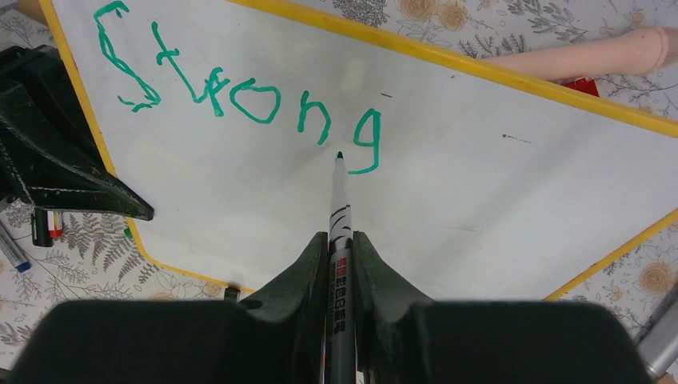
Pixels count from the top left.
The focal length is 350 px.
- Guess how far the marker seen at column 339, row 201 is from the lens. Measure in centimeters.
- Maybe 15.5 cm.
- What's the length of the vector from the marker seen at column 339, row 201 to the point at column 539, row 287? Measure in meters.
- About 0.194 m apart.
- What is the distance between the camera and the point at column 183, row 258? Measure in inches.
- Maybe 12.8 in.
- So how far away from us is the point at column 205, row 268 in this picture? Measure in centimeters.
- It's roughly 33.1 cm from the lens.
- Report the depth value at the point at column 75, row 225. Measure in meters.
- That's 0.355 m.
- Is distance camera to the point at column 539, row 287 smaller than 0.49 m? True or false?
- true
